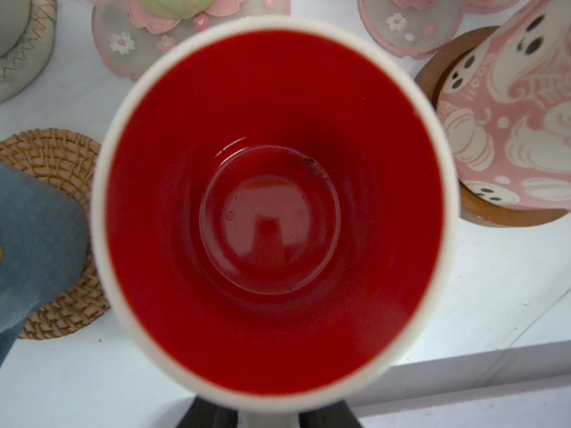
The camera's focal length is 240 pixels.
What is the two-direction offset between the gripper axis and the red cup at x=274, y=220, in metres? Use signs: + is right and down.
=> [0.005, -0.022]
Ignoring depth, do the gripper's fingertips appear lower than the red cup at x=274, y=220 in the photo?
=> yes
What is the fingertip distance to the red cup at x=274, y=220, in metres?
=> 0.058
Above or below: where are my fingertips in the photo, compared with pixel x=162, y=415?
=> above
